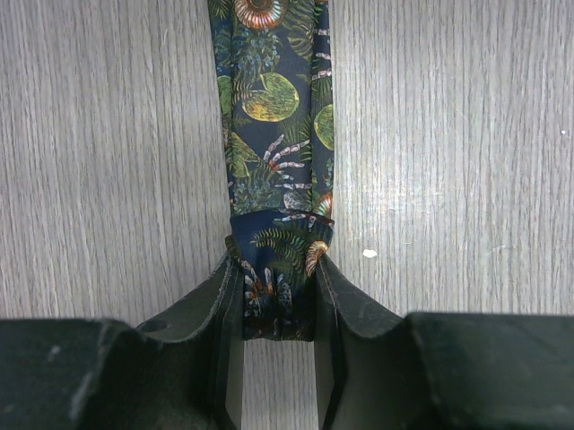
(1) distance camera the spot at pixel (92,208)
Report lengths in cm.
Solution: 15.5 cm
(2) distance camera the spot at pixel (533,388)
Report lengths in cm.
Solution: 3.0 cm
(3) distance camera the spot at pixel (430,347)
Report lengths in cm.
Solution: 3.4 cm
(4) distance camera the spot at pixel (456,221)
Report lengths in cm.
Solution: 15.2 cm
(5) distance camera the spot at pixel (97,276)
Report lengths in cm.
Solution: 15.8 cm
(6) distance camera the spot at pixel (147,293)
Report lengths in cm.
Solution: 15.8 cm
